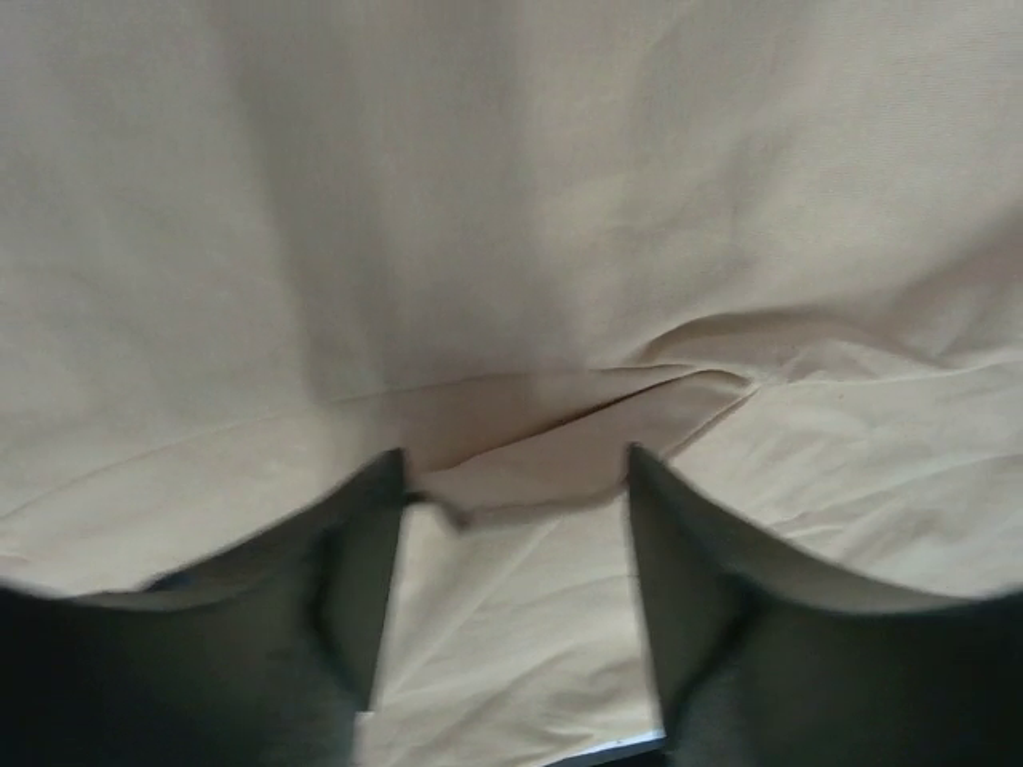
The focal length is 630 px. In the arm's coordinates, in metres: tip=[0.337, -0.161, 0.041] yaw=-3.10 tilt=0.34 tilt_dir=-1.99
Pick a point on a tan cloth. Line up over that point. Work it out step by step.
Tan cloth: at (509, 240)
Going straight down, the gripper lands at: (497, 395)
Gap right in the picture ≈ 0.004 m
Gap up in the picture ≈ 0.045 m
Picture right, in the arm's axes = (cos(yaw), sin(yaw)) = (cos(-3.10), sin(-3.10)) = (-0.999, -0.042)
Picture up, in the arm's axes = (-sin(yaw), cos(yaw)) = (0.042, -0.999)
Move = gap right · picture right + gap up · picture up = 0.004 · (-0.999, -0.042) + 0.045 · (0.042, -0.999) = (-0.002, -0.045) m
Target = tip + move = (0.337, -0.161) + (-0.002, -0.045) = (0.335, -0.206) m
Distance to move = √((-0.002)² + (-0.045)²) = 0.045 m
Already lined up (within 0.02 m)? 0.045 ≥ 0.02, so no
